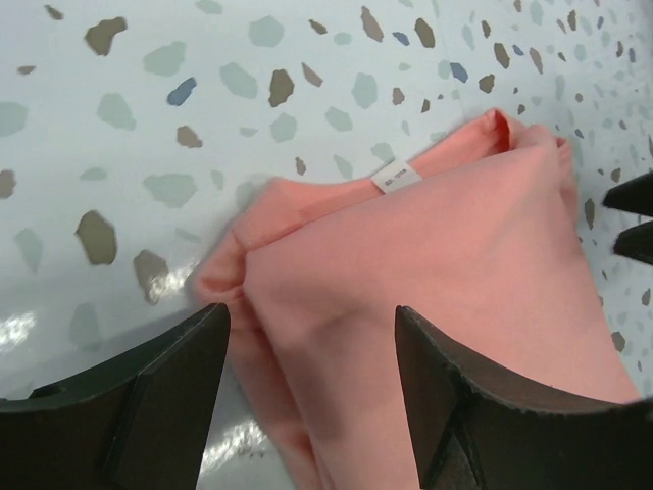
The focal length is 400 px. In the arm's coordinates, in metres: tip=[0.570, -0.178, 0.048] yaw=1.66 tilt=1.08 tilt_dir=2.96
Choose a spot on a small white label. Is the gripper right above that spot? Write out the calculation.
Small white label: pixel (395, 176)
Going straight down, the gripper lands at: (302, 314)
Gap right in the image ≈ 0.061 m
Gap up in the image ≈ 0.074 m
Image right, in the arm's axes = (cos(yaw), sin(yaw)) = (cos(1.66), sin(1.66)) = (-0.089, 0.996)
Image up, in the arm's axes = (-sin(yaw), cos(yaw)) = (-0.996, -0.089)
Move = gap right * image right + gap up * image up = 0.061 * (-0.089, 0.996) + 0.074 * (-0.996, -0.089) = (-0.079, 0.054) m
Target = tip + move = (0.570, -0.178) + (-0.079, 0.054) = (0.491, -0.124) m
Distance to move = sqrt((-0.079)^2 + 0.054^2) = 0.096 m
Lined up (within 0.02 m)? 0.096 >= 0.02, so no
